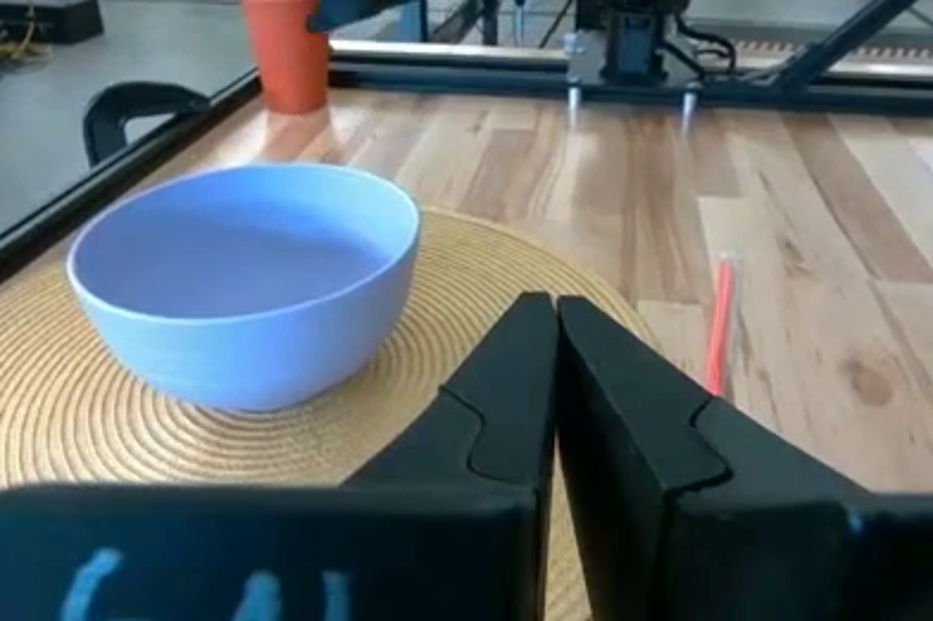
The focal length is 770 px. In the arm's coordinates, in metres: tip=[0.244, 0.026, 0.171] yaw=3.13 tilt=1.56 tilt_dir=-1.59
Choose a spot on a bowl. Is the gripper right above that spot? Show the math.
Bowl: pixel (239, 270)
Where the gripper would land: below the image
Error right in the image: about -0.143 m
Error up in the image: about 0.262 m
Image right, in the arm's axes = (cos(yaw), sin(yaw)) = (cos(3.13), sin(3.13)) = (-1.000, 0.012)
Image up, in the arm's axes = (-sin(yaw), cos(yaw)) = (-0.012, -1.000)
Move = error right * image right + error up * image up = -0.143 * (-1.000, 0.012) + 0.262 * (-0.012, -1.000) = (0.140, -0.264) m
Goal = tip + move = (0.244, 0.026) + (0.140, -0.264) = (0.384, -0.238) m
Distance to move = sqrt(0.140^2 + (-0.264)^2) = 0.299 m
Lined up (within 0.02 m)? 0.299 >= 0.02, so no
